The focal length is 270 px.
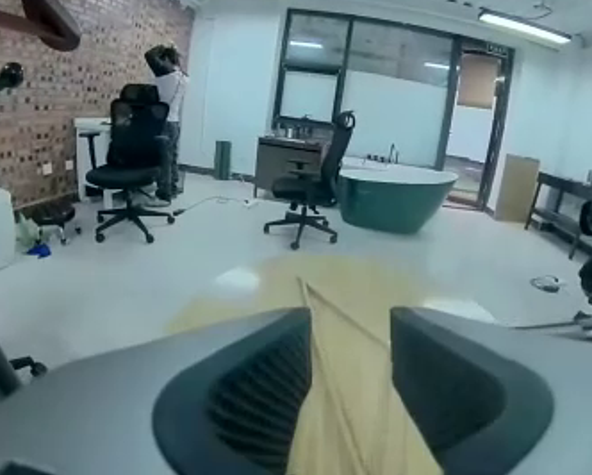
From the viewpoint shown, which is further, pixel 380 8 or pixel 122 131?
pixel 380 8

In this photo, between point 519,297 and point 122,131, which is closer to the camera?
point 519,297

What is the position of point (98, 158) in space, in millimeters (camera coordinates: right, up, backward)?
(-2129, 717, -2588)

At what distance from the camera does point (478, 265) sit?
2.599 meters

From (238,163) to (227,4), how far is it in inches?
115.44

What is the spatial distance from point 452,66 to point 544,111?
189.7 cm

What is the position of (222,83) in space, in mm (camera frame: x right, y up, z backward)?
(-1400, 2624, -4276)

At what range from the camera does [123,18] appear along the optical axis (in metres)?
2.638

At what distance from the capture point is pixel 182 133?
4.759 m

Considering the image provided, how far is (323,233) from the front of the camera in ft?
10.436

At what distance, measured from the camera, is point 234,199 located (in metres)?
3.967

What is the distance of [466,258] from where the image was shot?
9.013 feet

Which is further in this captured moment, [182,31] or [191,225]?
[182,31]

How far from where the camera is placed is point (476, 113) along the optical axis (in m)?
3.842

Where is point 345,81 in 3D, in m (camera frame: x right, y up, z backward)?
(0.798, 2.697, -4.140)

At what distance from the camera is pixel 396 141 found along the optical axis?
14.260ft

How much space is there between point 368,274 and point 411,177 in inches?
110.88

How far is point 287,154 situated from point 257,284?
319.6cm

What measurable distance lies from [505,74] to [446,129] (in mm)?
1593

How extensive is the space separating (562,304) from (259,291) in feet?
9.238

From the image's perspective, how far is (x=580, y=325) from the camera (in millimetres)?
1534
